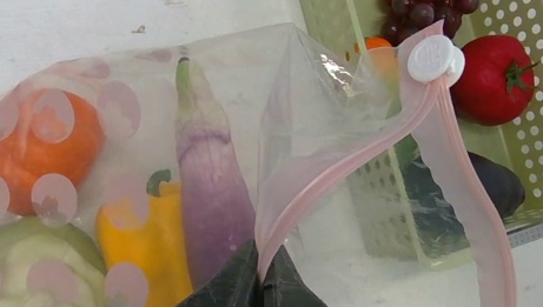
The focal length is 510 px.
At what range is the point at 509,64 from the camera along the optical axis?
450mm

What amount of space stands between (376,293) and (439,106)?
30.5 centimetres

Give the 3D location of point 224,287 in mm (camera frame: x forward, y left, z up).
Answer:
(102, 10, -27)

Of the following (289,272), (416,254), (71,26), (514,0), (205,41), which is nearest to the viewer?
(289,272)

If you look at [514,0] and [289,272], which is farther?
[514,0]

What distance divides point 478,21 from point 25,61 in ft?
1.392

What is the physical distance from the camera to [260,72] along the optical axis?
43.6 cm

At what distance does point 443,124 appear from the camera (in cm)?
16.7

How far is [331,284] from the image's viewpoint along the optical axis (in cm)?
42.2

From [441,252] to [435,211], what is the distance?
0.101 ft

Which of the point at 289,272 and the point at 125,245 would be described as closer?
the point at 289,272

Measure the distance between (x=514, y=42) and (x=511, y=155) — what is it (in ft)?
0.390

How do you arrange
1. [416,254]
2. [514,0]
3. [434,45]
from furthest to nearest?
[514,0] > [416,254] > [434,45]

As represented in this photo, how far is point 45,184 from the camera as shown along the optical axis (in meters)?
0.304

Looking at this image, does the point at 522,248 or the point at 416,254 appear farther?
the point at 522,248

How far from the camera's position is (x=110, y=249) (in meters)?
0.288

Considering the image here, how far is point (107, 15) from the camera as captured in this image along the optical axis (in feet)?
1.329

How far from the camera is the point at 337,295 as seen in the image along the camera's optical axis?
0.421m

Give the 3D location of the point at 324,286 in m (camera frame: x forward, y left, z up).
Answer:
(0.419, -0.045, -0.112)

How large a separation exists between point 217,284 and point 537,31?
0.467 metres

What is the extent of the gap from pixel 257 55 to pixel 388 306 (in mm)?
244

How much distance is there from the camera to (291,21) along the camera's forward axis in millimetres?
463

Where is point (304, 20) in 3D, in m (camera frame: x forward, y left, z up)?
(0.466, -0.030, 0.118)
